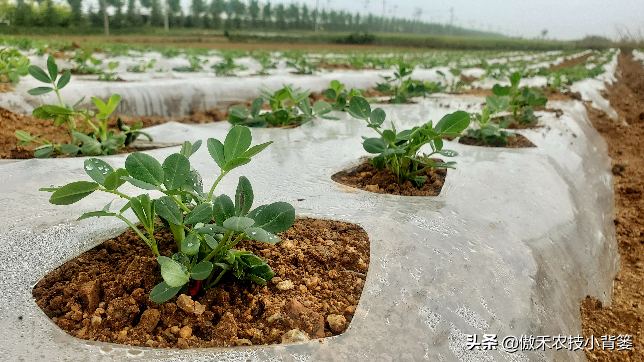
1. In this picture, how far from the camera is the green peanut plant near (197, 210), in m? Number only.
0.202
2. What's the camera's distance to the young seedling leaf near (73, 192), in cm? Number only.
19.6
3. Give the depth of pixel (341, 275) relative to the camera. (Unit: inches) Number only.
9.5
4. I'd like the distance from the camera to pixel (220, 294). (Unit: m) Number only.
0.215
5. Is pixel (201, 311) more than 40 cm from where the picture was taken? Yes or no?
No
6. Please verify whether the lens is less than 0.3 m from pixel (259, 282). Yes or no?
Yes
